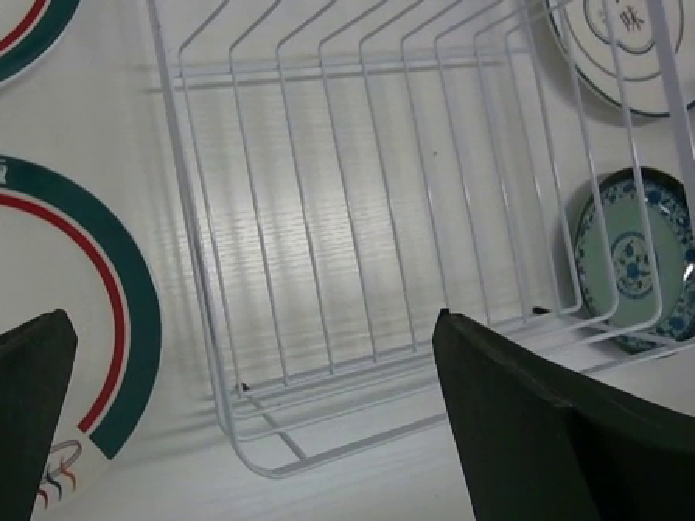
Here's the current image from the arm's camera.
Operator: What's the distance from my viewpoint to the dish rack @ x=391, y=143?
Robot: 0.427 m
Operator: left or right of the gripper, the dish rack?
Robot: Right
